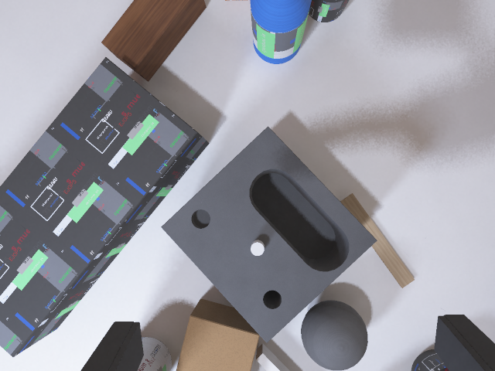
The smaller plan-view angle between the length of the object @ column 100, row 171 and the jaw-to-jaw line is 49°.
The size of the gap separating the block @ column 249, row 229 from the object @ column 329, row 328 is 19 mm.
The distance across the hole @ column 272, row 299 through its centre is 16 mm.
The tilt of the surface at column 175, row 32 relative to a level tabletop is 90°.
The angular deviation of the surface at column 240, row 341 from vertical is 90°.
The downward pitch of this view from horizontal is 87°.
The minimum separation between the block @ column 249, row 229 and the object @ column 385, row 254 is 5 mm.
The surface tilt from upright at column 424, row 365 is 4°.
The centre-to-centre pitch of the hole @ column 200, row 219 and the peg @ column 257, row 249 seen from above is 54 mm.
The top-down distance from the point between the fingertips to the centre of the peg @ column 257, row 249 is 14 mm.
